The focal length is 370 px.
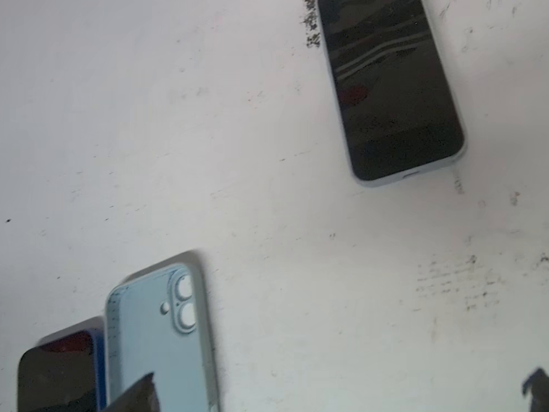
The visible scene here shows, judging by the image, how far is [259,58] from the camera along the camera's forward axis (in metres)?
0.29

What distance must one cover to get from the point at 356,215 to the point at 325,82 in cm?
9.6

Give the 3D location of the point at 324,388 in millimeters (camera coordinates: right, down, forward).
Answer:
(31, 98, 220)

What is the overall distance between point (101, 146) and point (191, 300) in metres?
0.15

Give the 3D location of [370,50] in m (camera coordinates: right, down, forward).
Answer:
(0.066, -0.099, 0.241)

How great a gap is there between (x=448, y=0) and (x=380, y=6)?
0.155 feet

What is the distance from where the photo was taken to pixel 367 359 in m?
0.21

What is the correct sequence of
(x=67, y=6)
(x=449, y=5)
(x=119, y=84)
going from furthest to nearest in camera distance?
(x=67, y=6), (x=119, y=84), (x=449, y=5)

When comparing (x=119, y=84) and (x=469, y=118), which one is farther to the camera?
(x=119, y=84)

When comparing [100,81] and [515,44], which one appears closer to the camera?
[515,44]

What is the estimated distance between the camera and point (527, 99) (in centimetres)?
19.8

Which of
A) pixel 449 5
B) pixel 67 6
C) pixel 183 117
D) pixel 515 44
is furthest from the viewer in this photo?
pixel 67 6

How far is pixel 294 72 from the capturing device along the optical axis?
27.6 cm

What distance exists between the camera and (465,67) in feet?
0.72

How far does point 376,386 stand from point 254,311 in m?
0.09

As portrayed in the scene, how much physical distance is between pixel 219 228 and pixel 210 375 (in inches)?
3.46

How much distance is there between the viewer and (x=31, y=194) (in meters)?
0.37

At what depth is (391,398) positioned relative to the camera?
20.2 cm

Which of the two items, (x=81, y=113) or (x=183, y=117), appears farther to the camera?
(x=81, y=113)

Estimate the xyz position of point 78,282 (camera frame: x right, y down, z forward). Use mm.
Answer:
(-144, 53, 321)

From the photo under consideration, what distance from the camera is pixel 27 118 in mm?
395

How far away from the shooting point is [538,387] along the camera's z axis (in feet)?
0.27

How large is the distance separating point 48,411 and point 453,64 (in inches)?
13.72
